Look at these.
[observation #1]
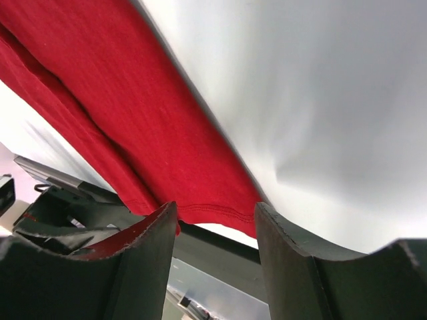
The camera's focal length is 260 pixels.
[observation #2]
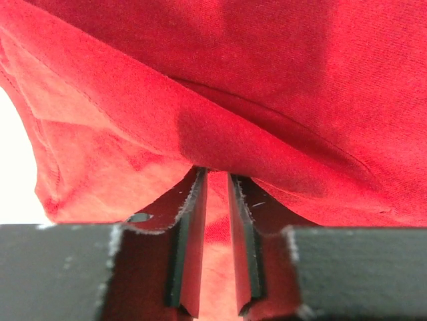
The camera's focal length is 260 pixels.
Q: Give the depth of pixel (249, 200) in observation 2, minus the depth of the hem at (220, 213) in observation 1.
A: -13 centimetres
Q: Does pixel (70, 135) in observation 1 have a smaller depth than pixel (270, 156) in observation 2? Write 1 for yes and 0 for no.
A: 0
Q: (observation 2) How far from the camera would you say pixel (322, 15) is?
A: 11 centimetres
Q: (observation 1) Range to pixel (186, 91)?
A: 15 centimetres
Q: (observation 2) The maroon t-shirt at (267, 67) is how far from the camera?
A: 13 centimetres
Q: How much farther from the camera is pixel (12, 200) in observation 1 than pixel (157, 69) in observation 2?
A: 21 centimetres
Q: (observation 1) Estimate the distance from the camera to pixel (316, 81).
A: 11 centimetres
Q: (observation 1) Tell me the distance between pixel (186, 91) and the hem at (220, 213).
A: 11 centimetres
